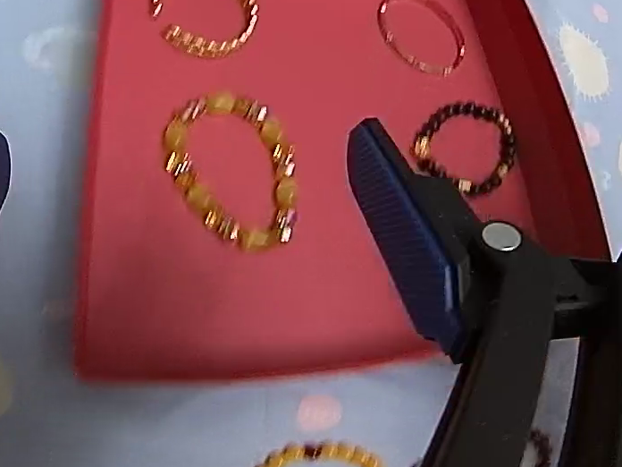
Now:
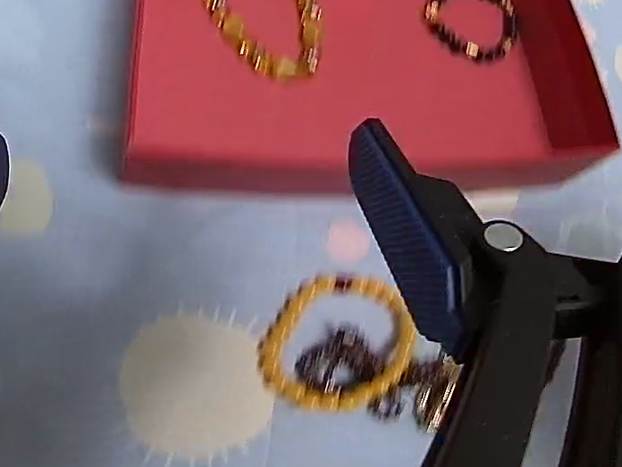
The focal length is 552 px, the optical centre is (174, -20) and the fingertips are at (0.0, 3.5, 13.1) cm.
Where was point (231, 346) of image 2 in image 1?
out of view
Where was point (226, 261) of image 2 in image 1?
[191, 443]
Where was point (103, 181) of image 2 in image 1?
[60, 372]
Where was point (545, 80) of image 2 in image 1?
[542, 208]
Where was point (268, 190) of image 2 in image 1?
[236, 375]
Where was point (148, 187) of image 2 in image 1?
[107, 379]
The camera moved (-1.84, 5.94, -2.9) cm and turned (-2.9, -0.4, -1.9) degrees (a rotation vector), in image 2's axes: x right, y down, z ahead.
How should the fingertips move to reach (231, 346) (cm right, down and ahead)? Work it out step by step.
Match in image 1: out of view, so can't triangulate
Depth: about 17.5 cm
Right of the camera: about 2.2 cm
Down from the camera: about 13.9 cm
Offset = (right, down, depth) - fingertips = (2.2, 13.9, 17.5) - (0.0, 3.5, 13.1) = (2.2, 10.4, 4.4) cm
Between the fingers? no
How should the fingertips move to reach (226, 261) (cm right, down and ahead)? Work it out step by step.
Match in image 1: (191, 443)
Lens distortion: too large to triangulate
Depth: about 19.6 cm
Right of the camera: about 2.0 cm
Down from the camera: about 11.1 cm
Offset = (right, down, depth) - fingertips = (2.0, 11.1, 19.6) - (0.0, 3.5, 13.1) = (2.0, 7.6, 6.5) cm
Between the fingers? no
